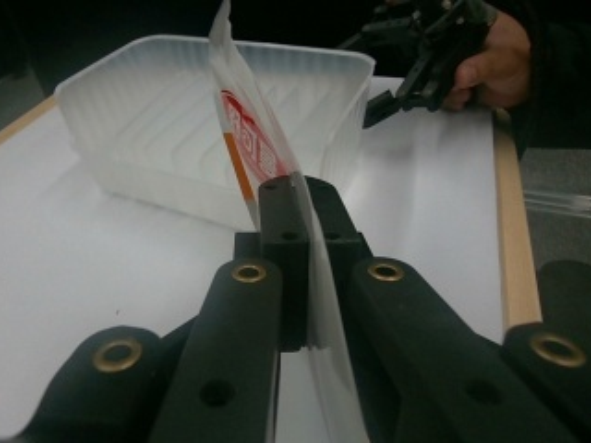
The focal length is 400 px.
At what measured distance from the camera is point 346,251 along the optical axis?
0.088 meters

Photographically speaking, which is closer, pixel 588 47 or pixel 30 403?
pixel 30 403

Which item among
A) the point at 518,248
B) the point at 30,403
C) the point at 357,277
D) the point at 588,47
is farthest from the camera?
the point at 588,47

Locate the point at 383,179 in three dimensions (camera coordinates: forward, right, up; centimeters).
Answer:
(35.5, 7.5, 3.6)

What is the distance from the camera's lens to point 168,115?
38.9 centimetres

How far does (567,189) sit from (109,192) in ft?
4.973

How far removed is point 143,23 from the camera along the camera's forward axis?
1.351 m

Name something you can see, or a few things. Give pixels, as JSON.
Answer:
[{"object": "pouch", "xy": [246, 139]}]

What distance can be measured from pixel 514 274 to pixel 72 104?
1.192 feet

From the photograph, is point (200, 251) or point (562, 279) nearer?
point (200, 251)

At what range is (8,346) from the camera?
246 mm

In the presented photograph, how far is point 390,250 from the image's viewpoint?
0.969 feet

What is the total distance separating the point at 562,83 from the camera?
358mm

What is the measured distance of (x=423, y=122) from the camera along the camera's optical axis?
16.38 inches

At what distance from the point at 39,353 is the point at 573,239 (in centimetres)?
134.7

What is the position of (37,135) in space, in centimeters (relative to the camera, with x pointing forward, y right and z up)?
(44.2, -29.8, 9.9)

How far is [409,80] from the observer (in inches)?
13.42

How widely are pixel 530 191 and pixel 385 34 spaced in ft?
4.103
